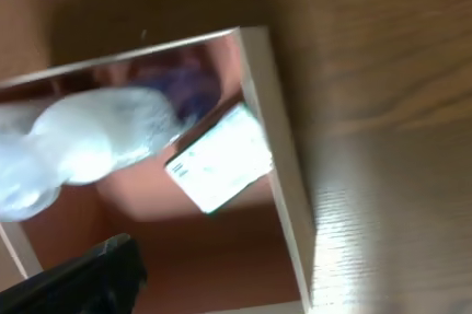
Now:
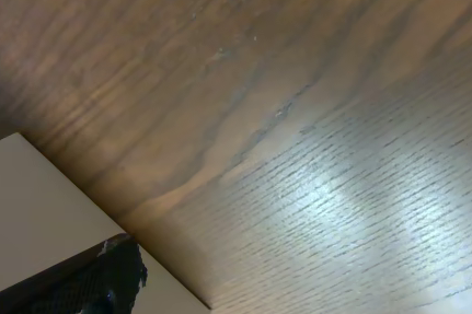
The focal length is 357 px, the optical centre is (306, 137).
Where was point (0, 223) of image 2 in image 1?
[263, 84]
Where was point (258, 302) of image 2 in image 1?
[358, 240]
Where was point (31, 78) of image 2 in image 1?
out of view
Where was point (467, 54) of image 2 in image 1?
out of view
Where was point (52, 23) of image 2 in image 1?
out of view
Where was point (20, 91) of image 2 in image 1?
out of view
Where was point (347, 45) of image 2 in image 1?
out of view
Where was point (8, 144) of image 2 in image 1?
[260, 32]
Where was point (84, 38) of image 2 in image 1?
out of view
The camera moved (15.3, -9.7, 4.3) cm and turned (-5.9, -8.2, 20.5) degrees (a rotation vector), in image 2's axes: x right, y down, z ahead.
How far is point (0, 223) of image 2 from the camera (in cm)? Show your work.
Same point in image 1: (263, 84)
Lens distortion: small
Without the rotation = (263, 84) rotated by (5.9, 8.2, -20.5) degrees = (290, 57)
Parallax in x = 290 − 0 = 290 px
Pixels from centre = 290 − 306 = -16 px
Depth = (focal length × move right − pixels from centre × move ahead) ÷ parallax = (357 × 15.3 − (-16) × 4.3) ÷ 290 = (5462.1 − (-68.8)) ÷ 290 = 5530.9 ÷ 290 = 19.1 cm
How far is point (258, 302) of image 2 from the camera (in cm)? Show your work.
Same point in image 1: (358, 240)
Lens distortion: small
Without the rotation = (358, 240) rotated by (5.9, 8.2, -20.5) degrees = (436, 171)
Parallax in x = 436 − 258 = 178 px
Pixels from centre = 436 − 306 = 130 px
Depth = (focal length × move right − pixels from centre × move ahead) ÷ parallax = (357 × 15.3 − 130 × 4.3) ÷ 178 = (5462.1 − 559) ÷ 178 = 4903.1 ÷ 178 = 27.5 cm
